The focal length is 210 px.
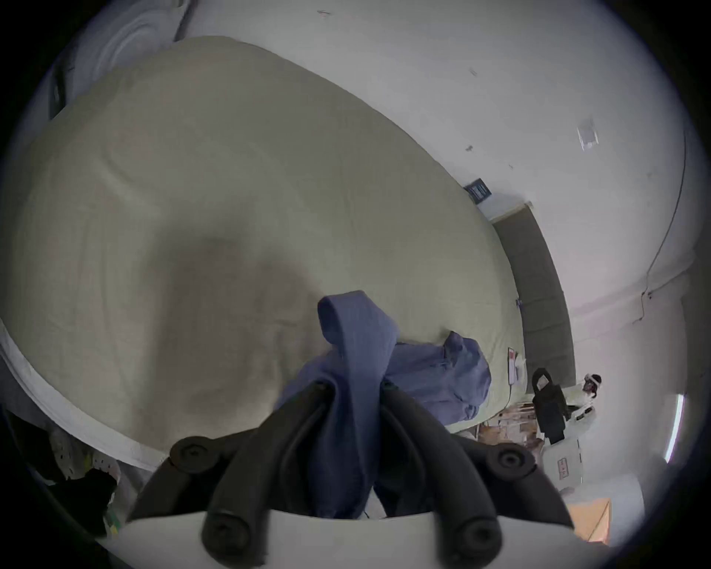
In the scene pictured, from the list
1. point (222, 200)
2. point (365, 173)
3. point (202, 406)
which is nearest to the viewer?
point (202, 406)

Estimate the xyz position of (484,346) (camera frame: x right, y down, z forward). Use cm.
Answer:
(41.6, 19.8, 58.1)

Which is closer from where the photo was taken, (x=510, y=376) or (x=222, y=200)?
(x=222, y=200)

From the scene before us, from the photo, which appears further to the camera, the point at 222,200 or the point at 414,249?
the point at 414,249

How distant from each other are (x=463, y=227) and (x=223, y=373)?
88.4cm

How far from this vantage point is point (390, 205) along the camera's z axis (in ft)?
1.579

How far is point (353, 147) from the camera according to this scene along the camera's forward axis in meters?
0.482

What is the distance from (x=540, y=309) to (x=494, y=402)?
2.019 feet

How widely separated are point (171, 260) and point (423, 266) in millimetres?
480

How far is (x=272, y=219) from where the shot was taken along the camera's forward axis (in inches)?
11.25

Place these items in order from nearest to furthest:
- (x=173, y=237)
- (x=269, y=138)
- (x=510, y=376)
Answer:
1. (x=173, y=237)
2. (x=269, y=138)
3. (x=510, y=376)

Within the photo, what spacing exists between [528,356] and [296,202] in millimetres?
1182

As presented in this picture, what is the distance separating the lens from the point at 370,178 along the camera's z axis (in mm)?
473

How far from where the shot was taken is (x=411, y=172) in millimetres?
651

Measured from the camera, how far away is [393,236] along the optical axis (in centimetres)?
44.6

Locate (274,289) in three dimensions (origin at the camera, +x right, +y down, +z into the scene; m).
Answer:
(-0.105, 0.005, 0.260)

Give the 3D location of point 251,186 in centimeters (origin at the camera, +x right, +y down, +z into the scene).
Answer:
(-16.3, -15.5, 27.9)

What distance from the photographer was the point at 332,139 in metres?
0.443

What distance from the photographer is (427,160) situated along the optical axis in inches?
33.13

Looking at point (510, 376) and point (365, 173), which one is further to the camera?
point (510, 376)

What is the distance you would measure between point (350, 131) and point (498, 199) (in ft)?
3.812

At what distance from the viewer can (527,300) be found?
89.2 centimetres

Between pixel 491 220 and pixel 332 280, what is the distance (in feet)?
4.708
